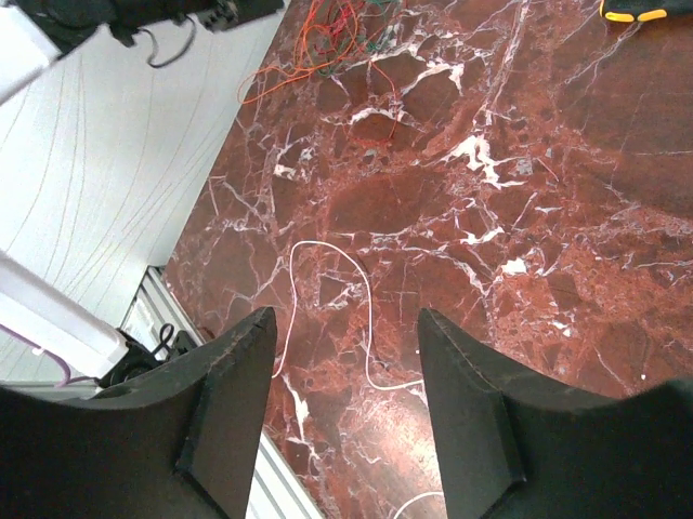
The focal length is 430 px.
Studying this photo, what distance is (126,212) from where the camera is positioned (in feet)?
2.49

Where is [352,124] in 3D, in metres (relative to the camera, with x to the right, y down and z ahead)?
(0.004, -0.178, 0.546)

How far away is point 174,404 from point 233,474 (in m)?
0.04

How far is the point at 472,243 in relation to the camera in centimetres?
40.3

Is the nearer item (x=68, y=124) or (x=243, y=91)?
(x=68, y=124)

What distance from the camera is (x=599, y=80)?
35.9 centimetres

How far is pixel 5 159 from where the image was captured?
2.028ft

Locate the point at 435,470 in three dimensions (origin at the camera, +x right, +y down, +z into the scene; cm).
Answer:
(7.7, 18.6, 37.7)

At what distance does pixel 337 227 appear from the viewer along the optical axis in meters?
0.52

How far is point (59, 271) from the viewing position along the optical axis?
2.414ft

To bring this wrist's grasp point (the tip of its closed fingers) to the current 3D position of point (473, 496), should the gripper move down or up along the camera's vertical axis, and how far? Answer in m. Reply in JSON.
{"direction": "down", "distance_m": 0.029}

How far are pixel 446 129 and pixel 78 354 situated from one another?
0.50 m

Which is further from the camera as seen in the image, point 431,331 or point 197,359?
point 431,331

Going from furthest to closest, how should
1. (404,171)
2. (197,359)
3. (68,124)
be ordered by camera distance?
(68,124)
(404,171)
(197,359)

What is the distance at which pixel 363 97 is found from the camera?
1.784ft

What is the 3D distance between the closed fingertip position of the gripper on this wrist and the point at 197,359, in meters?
0.06

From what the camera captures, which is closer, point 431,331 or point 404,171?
point 431,331

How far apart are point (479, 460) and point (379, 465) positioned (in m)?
0.37

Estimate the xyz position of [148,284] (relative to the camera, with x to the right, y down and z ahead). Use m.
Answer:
(-0.387, 0.043, 0.818)

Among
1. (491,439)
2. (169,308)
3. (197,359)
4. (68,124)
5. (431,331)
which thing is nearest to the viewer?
(491,439)

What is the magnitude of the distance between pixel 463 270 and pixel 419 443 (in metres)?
0.17

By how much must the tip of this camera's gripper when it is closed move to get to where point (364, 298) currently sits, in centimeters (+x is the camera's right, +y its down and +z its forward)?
(2.2, 2.2, 32.4)

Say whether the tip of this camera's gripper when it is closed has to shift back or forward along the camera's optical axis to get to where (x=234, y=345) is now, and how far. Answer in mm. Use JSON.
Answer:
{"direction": "back", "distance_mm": 47}

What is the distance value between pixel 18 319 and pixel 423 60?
0.54 meters

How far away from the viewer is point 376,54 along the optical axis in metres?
0.55

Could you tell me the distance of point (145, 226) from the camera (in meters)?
0.79

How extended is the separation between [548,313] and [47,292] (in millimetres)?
520
